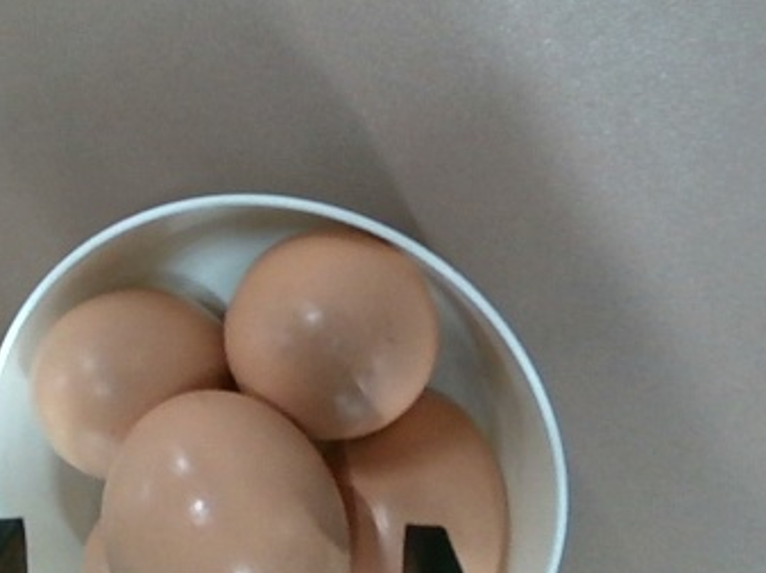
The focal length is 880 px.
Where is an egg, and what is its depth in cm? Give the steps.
Pixel: (329, 315)
Edge pixels: (250, 273), (423, 388)
Span in the image = sqrt((423 - 250)^2 + (388 - 273)^2) = 208 px
True span ≈ 4.0 cm
Depth = focal length * true span / span in the image = 880 * 4.0 / 208 = 16.9 cm
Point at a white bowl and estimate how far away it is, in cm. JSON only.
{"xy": [193, 247], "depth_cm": 18.8}
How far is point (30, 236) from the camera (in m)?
0.22
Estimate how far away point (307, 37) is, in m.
0.20
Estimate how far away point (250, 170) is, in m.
0.21
